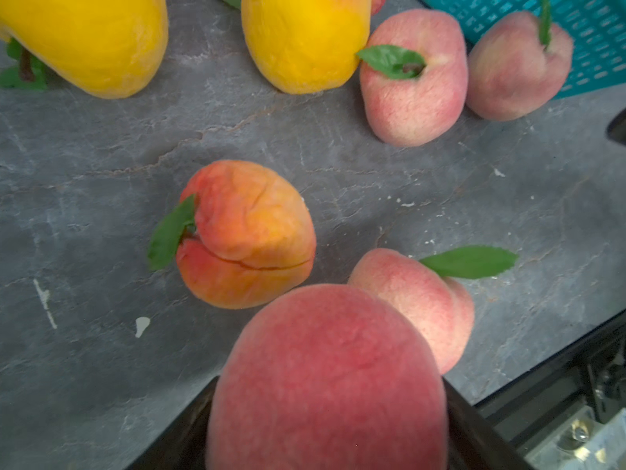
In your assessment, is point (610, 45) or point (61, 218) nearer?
point (61, 218)

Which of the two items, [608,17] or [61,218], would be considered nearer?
[61,218]

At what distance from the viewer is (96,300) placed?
14.7 cm

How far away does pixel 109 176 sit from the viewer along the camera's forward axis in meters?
0.156

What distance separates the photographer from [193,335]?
16.1cm

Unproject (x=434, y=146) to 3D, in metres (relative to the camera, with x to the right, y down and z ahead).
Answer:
(0.113, -0.077, 0.240)

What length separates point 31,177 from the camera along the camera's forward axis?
14.4 cm

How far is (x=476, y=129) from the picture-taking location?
0.261 meters

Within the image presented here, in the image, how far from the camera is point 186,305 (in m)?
0.161

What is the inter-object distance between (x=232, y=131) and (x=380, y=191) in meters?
0.120

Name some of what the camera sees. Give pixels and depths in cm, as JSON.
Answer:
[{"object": "pink-red peach", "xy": [325, 366], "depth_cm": 6.2}]

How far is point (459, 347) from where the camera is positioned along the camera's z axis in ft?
0.460

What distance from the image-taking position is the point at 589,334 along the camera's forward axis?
0.290m

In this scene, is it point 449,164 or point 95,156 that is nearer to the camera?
point 95,156

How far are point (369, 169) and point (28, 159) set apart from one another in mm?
208

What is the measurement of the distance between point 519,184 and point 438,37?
0.198 metres

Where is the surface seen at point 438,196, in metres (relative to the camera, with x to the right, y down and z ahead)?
(0.115, -0.033, 0.236)

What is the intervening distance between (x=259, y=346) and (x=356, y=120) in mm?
192
